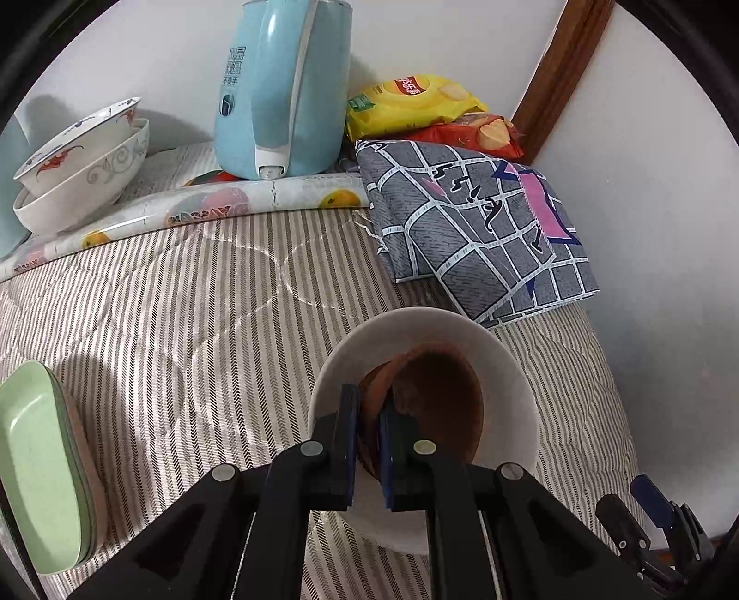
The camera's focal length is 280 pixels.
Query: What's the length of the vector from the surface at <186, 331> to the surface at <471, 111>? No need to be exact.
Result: 0.38 metres.
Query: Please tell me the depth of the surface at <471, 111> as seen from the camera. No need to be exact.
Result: 0.26 metres.
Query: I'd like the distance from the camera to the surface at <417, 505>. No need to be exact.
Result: 0.06 metres.
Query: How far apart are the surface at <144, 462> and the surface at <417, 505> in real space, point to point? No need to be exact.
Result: 0.17 metres.
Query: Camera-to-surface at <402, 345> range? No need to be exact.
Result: 0.15 metres.
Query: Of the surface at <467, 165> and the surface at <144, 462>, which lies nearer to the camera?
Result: The surface at <144, 462>.
